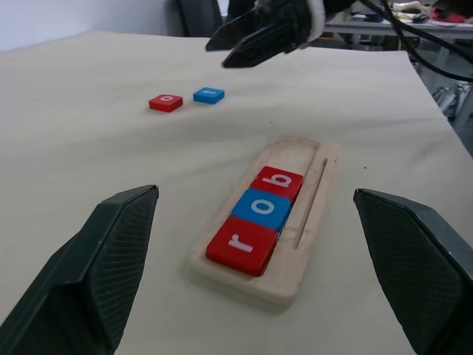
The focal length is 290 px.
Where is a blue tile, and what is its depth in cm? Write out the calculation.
Pixel: (264, 208)
Edge pixels: (240, 199), (287, 216)
Span in pixels = √((287 − 240)² + (216 − 199)²) = 50 px
Real span ≈ 3.3 cm
Distance from the camera = focal length × real span ÷ span in pixels = 290 × 3.3 ÷ 50 = 19.1 cm
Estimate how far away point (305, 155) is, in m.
0.269
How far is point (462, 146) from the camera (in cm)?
30.0
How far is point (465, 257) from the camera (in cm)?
6.1
